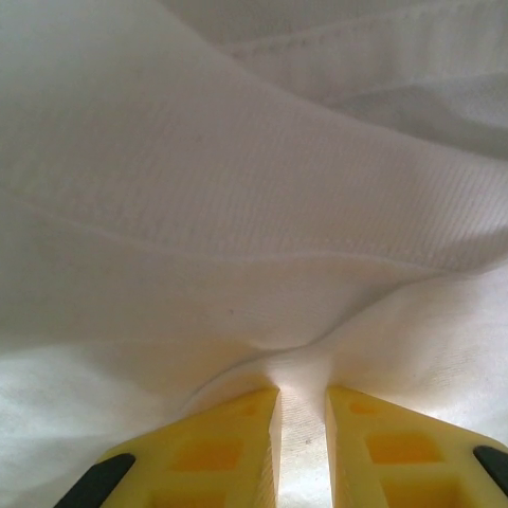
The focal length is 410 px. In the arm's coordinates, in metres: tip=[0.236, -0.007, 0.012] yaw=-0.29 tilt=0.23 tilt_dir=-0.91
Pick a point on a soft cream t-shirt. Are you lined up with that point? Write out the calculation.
Soft cream t-shirt: at (273, 191)
Going straight down, the gripper lands at: (304, 405)
Offset right in the picture ≈ -0.004 m
Offset up in the picture ≈ 0.053 m
Picture right, in the arm's axes = (cos(yaw), sin(yaw)) = (cos(-0.29), sin(-0.29)) = (0.958, -0.286)
Picture up, in the arm's axes = (-sin(yaw), cos(yaw)) = (0.286, 0.958)
Move = offset right * picture right + offset up * picture up = -0.004 * (0.958, -0.286) + 0.053 * (0.286, 0.958) = (0.011, 0.052) m
Goal = tip + move = (0.236, -0.007) + (0.011, 0.052) = (0.247, 0.045) m
Length of the move = sqrt(0.011^2 + 0.052^2) = 0.053 m
Lined up (within 0.02 m)? 0.053 >= 0.02, so no
